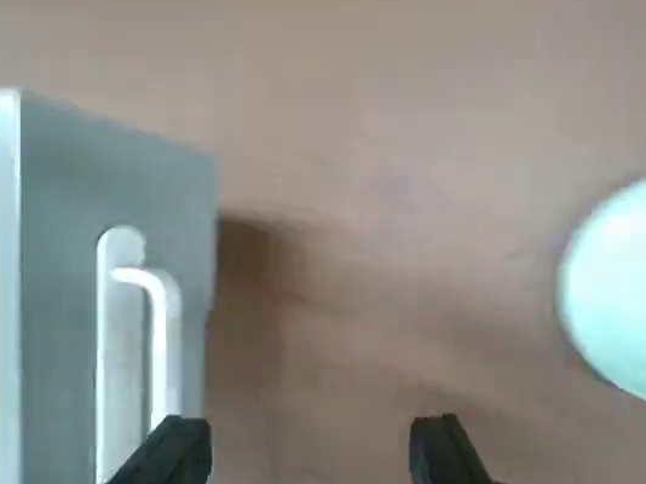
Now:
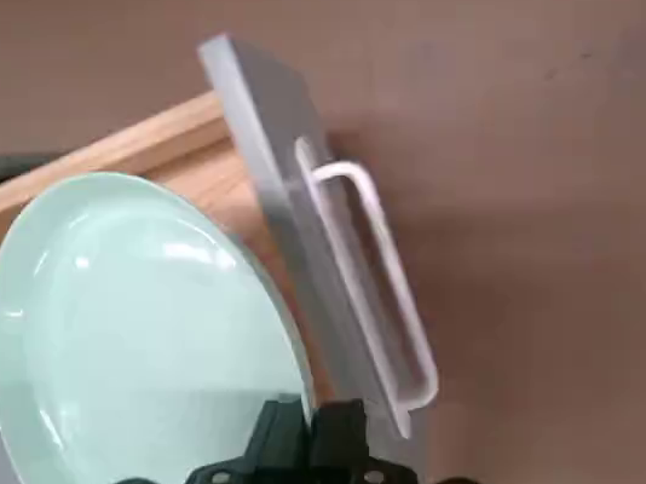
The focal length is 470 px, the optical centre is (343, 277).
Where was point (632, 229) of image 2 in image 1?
[551, 455]
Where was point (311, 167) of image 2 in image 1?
[112, 265]
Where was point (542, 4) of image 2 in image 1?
[532, 178]
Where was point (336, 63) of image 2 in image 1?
[312, 154]
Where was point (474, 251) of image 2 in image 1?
[378, 400]
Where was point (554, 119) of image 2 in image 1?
[507, 300]
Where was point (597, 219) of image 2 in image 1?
[517, 426]
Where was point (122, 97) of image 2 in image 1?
[114, 105]
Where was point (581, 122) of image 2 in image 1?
[533, 316]
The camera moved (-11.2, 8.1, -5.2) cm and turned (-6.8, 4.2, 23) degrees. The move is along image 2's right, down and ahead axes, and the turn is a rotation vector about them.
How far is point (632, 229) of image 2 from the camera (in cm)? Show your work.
Same point in image 1: (551, 455)
Lens distortion: small
With the camera's turn undone = (551, 455) rotated by (6.8, -4.2, -23) degrees = (546, 309)
Shift in x = 546 - 632 = -86 px
Pixels from centre = 546 - 343 = 203 px
Depth = (focal length × move right - pixels from centre × move ahead) / shift = (470 × (-11.2) - 203 × (-5.2)) / (-86) = (-5264 - (-1055.6)) / (-86) = -4208.4 / (-86) = 48.9 cm
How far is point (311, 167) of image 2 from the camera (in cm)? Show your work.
Same point in image 1: (112, 265)
Lens distortion: small
With the camera's turn undone = (112, 265) rotated by (6.8, -4.2, -23) degrees = (72, 311)
Shift in x = 72 - 311 = -239 px
Pixels from centre = 72 - 343 = -271 px
Depth = (focal length × move right - pixels from centre × move ahead) / shift = (470 × (-11.2) - (-271) × (-5.2)) / (-239) = (-5264 - 1409.2) / (-239) = -6673.2 / (-239) = 27.9 cm
